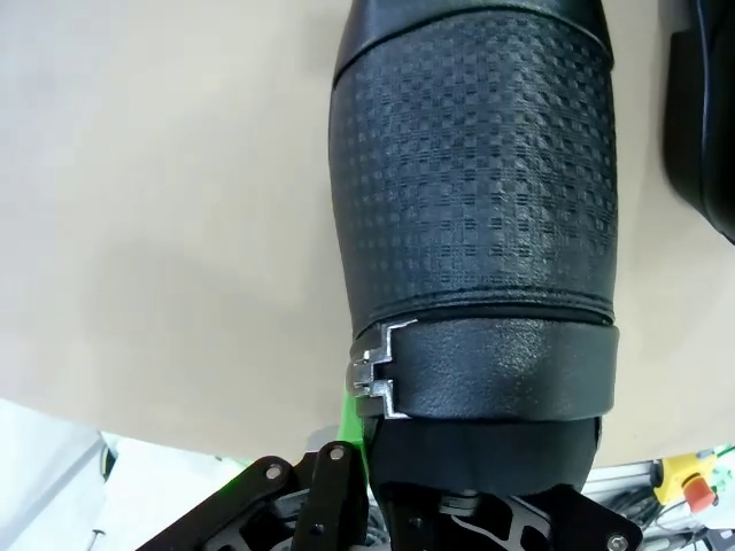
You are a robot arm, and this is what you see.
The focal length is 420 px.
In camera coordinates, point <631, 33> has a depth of 4.7in.
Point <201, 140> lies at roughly 5.9in from the camera.
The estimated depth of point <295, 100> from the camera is 5.6in.
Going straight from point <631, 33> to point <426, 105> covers 4.1in.
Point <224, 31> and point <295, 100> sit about 1.6in from each other.
